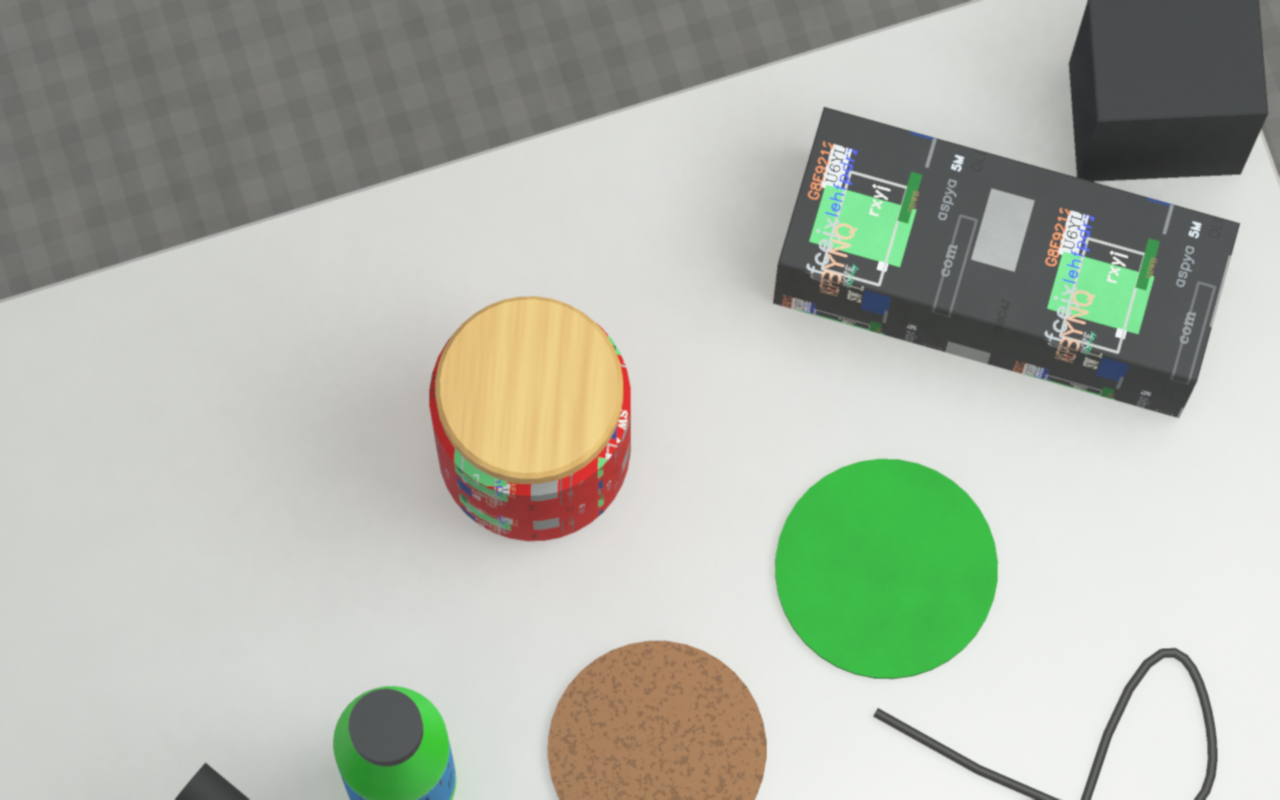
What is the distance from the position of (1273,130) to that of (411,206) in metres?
1.019

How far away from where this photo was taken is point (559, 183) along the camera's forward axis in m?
2.211

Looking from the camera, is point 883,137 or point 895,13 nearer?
point 883,137

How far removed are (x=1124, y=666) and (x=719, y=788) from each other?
0.609 feet

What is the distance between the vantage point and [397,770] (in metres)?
2.024

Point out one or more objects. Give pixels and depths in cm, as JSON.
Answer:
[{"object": "coaster", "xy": [886, 568], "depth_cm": 216.7}, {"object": "jar", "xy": [531, 418], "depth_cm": 206.0}]

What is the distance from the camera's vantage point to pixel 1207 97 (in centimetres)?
211.8

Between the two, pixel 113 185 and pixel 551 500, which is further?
pixel 113 185

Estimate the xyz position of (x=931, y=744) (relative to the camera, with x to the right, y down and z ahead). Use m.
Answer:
(0.127, 0.150, 2.149)

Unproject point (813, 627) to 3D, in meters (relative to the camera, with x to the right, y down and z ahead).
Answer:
(0.076, 0.099, 2.161)

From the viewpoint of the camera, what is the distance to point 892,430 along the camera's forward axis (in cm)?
218.6

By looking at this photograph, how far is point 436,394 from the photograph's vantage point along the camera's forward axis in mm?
2064

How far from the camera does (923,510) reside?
217.3cm

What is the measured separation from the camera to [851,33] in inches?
122.30

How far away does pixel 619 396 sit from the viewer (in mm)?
2063

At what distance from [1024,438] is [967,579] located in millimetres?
70

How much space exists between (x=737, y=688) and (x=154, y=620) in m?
0.257
